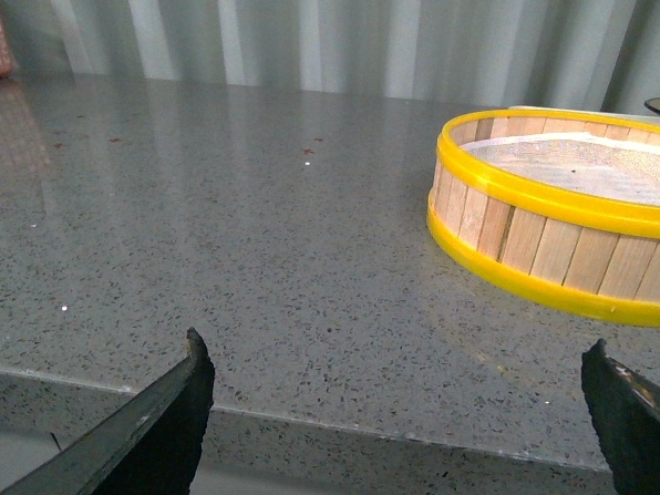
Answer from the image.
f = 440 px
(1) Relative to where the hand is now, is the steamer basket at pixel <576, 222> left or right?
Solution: right
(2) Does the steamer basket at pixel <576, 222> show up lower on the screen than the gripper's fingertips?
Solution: no
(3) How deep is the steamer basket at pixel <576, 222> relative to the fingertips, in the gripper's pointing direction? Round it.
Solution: 13 centimetres
